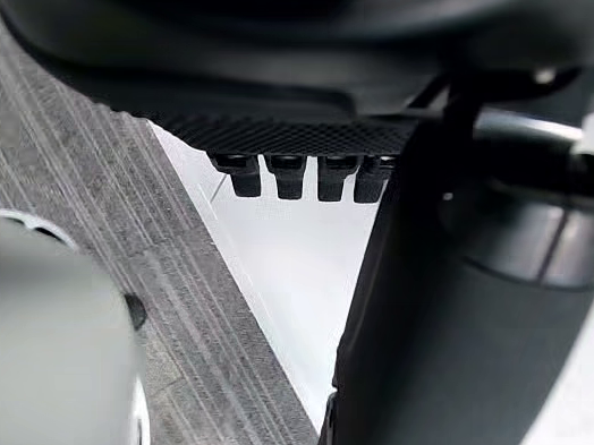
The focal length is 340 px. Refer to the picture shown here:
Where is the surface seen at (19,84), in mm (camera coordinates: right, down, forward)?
(-418, -207, 546)

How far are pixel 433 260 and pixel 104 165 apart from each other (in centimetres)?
62.5

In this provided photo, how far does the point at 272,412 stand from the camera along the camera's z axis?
0.587m

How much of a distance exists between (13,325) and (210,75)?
16.8 centimetres

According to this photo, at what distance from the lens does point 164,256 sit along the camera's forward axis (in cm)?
57.7

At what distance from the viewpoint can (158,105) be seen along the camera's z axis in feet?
0.189

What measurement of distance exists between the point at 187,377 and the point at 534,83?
2.003 ft

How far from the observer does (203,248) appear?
23.74 inches

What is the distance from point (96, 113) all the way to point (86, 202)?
14.6 cm

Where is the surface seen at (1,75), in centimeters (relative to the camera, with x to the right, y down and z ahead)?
(-44.0, -21.8, 53.9)

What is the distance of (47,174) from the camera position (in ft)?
1.765

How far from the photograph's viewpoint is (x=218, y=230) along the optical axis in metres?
0.557

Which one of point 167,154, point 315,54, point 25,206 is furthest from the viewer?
point 167,154

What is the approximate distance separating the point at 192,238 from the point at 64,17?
57.6cm

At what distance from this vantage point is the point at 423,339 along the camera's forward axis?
4.8cm

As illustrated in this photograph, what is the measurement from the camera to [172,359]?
0.548 m

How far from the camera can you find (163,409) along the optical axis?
20.76 inches

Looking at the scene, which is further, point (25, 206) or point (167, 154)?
point (167, 154)

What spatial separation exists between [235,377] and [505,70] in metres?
0.618

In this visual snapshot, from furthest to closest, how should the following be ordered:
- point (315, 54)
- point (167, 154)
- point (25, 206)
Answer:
point (167, 154)
point (25, 206)
point (315, 54)

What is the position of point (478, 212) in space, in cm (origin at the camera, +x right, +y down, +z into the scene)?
(2.3, -0.1, 4.3)

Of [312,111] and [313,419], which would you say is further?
[313,419]

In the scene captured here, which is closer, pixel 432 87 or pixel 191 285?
pixel 432 87
